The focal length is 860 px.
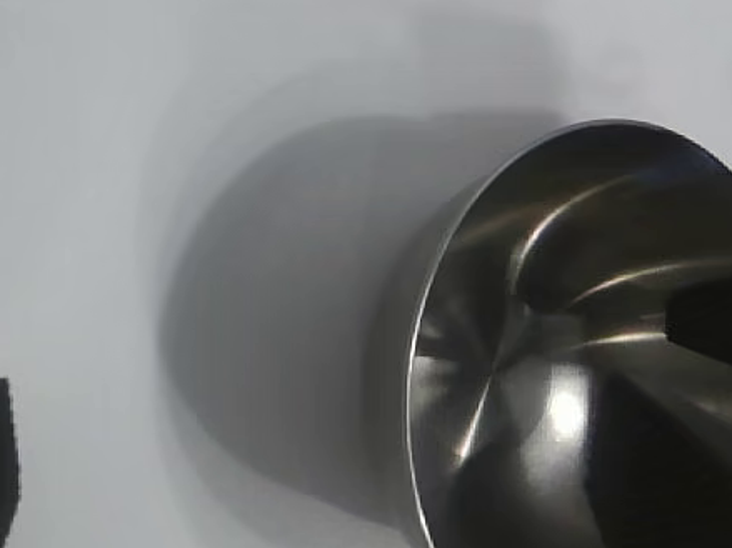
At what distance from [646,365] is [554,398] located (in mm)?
41

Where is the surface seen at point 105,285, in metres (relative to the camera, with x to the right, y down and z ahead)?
(-0.102, 0.005, 0.334)

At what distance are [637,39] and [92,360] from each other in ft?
1.061

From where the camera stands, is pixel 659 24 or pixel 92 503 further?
pixel 659 24

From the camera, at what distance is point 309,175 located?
1.239ft

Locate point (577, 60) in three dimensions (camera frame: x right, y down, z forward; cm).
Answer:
(10.8, -10.9, 44.3)

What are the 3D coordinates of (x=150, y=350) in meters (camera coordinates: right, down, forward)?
(-0.086, 0.031, 0.343)

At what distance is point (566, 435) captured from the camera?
38.7 cm

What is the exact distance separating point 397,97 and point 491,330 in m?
0.115

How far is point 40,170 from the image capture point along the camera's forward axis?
32.2 centimetres

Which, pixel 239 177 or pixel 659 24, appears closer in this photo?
pixel 239 177

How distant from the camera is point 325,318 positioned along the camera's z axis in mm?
381

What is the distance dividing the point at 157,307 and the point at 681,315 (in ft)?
0.705

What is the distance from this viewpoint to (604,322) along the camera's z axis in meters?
0.390

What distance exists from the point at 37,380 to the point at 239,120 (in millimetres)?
133

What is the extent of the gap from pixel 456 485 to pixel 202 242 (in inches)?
5.89

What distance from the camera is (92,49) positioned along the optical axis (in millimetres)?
333

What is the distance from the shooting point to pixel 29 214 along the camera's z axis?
31.9 cm

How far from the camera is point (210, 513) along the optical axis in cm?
35.5

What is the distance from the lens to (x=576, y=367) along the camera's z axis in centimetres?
39.3
